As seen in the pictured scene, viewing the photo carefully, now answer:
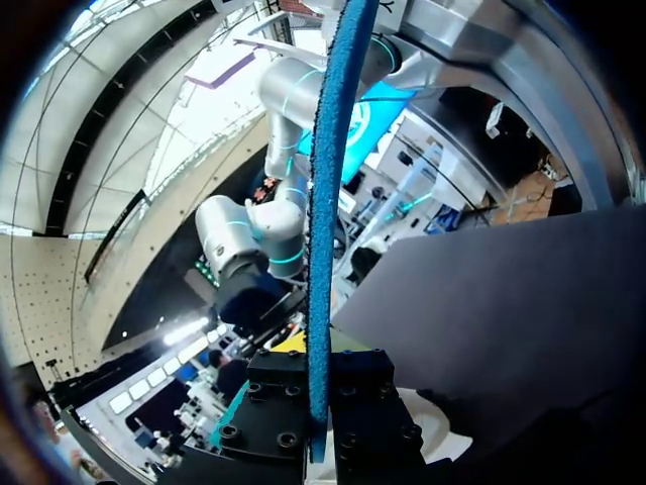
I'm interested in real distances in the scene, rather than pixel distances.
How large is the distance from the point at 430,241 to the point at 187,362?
21.098 feet

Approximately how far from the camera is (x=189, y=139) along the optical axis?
4193 millimetres

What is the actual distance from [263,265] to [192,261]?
6.046 metres

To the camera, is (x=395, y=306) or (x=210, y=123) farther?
(x=210, y=123)

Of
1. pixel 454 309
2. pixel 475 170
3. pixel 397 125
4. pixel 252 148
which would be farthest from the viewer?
pixel 252 148

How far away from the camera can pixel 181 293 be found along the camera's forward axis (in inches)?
199.83

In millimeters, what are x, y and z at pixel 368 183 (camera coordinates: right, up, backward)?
(1149, 1544, -4923)

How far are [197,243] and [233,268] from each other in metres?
6.017

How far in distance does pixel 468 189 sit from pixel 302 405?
205.4 centimetres

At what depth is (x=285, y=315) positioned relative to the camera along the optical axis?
26.1 centimetres

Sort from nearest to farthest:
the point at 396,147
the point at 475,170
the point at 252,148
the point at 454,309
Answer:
the point at 454,309, the point at 475,170, the point at 396,147, the point at 252,148

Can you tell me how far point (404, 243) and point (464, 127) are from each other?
1310mm

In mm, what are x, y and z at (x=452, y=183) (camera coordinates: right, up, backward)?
(1147, 558, -1555)

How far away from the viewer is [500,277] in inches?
9.47

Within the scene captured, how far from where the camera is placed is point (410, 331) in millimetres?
380

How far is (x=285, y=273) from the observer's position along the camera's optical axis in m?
0.456

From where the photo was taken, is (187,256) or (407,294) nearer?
(407,294)

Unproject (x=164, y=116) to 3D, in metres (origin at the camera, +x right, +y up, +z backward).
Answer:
(-3.767, 3.126, -3.338)

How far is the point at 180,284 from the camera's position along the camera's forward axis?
5.105 m

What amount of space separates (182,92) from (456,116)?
5.304 meters

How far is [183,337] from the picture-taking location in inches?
187.46

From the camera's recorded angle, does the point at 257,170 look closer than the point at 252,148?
No

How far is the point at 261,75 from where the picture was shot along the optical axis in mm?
307
